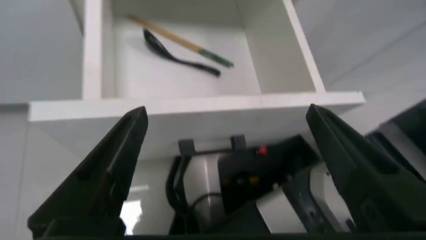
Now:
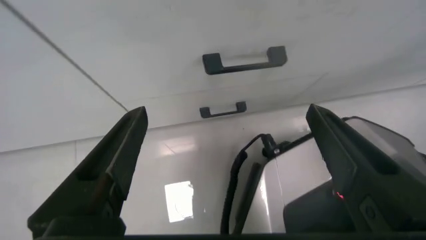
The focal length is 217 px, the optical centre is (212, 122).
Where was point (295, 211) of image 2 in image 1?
[231, 160]
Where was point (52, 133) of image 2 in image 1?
[14, 85]
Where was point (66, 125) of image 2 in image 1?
[33, 76]
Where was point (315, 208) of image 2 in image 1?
[246, 159]
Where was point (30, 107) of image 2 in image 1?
[8, 40]
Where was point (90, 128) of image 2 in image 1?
[55, 85]
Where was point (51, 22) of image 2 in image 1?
out of view
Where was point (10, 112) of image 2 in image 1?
out of view
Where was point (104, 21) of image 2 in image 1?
out of view
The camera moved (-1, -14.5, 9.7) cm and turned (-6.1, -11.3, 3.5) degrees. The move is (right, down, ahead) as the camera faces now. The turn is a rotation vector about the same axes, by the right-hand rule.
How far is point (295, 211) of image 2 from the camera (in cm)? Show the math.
Match in image 1: (231, 160)
Lens distortion: small
With the camera's turn undone = (231, 160) rotated by (6.1, 11.3, -3.5) degrees = (277, 135)
Parallax in y = 135 - 211 = -76 px
Pixels from centre = 135 - 122 = 13 px
Depth = (focal length · move down - pixels from centre · move ahead) / parallax = (217 · (-14.5) - 13 · 9.7) / (-76) = (-3146.5 - 126.1) / (-76) = -3272.6 / (-76) = 43.1 cm
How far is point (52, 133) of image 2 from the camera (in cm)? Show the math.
Match in image 1: (14, 85)
Lens distortion: small
With the camera's turn undone = (14, 85) rotated by (6.1, 11.3, -3.5) degrees = (76, 77)
Parallax in y = 77 - 133 = -56 px
Pixels from centre = 77 - 122 = -45 px
Depth = (focal length · move down - pixels from centre · move ahead) / parallax = (217 · (-14.5) - (-45) · 9.7) / (-56) = (-3146.5 - (-436.5)) / (-56) = -2710 / (-56) = 48.4 cm
